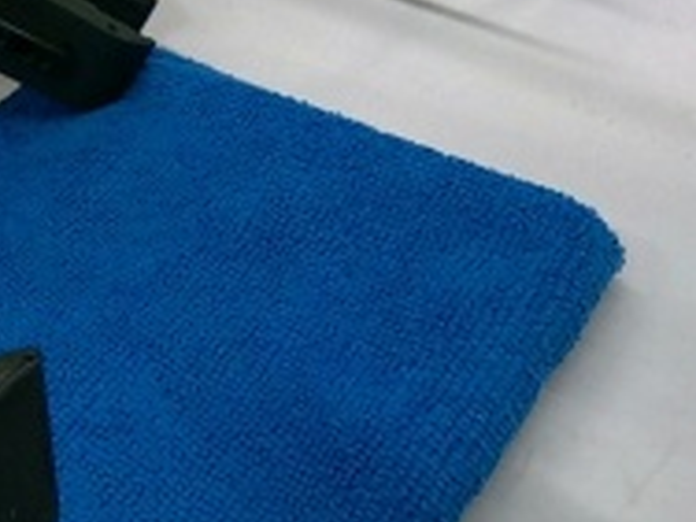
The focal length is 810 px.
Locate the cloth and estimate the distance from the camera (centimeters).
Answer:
(261, 364), 14.4 centimeters

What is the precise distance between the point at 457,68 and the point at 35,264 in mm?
112

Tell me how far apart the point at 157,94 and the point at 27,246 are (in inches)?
2.00

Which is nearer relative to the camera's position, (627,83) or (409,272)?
(409,272)

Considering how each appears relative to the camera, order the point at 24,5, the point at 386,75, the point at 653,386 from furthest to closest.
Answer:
1. the point at 386,75
2. the point at 24,5
3. the point at 653,386

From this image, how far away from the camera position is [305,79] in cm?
21.2

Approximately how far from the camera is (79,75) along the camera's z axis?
0.198 m

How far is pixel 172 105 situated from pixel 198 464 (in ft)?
0.328

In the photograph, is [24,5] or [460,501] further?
[24,5]

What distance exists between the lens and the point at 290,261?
16.3 cm

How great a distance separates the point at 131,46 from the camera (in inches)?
7.81

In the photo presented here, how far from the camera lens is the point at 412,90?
205 mm

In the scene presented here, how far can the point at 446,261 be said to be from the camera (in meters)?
0.155

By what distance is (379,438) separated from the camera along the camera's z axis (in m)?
0.126

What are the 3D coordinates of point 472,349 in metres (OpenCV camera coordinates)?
(0.022, 0.016, 0.142)

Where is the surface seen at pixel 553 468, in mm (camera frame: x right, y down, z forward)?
(37, 37, 141)

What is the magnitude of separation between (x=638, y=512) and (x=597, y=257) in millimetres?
47

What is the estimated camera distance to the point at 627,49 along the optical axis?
0.203 metres
